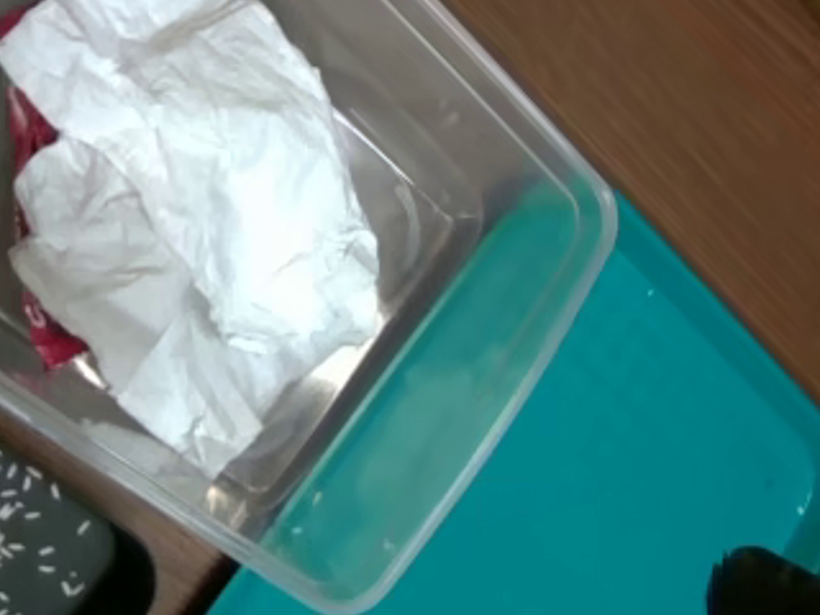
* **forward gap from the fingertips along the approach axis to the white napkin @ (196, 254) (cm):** 21
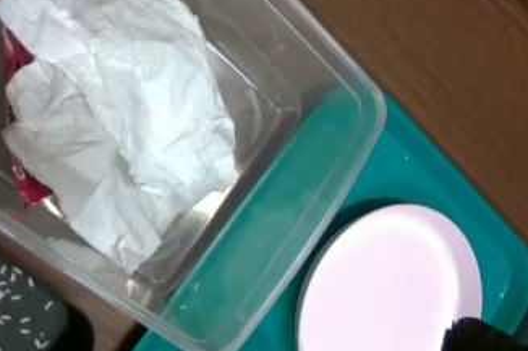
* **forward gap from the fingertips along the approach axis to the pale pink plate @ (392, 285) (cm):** 28
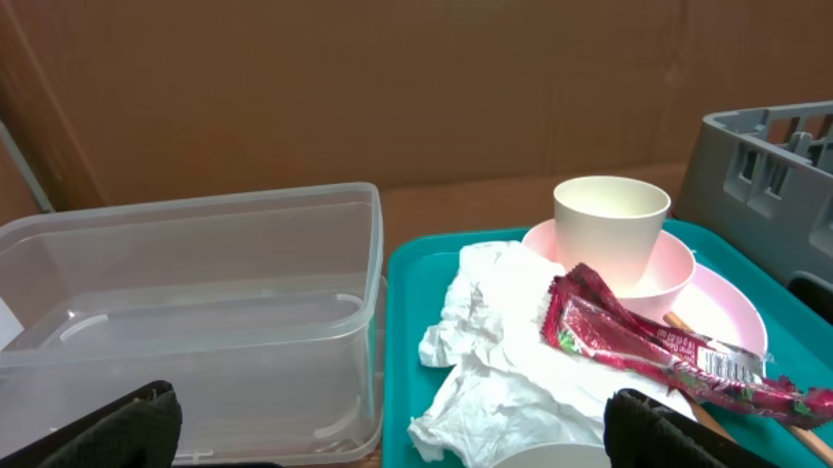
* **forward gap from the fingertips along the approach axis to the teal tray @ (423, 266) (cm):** 31
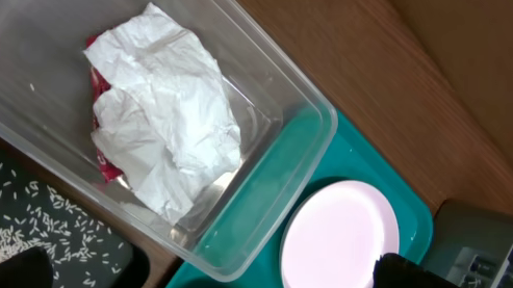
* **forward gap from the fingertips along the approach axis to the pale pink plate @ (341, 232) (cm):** 28
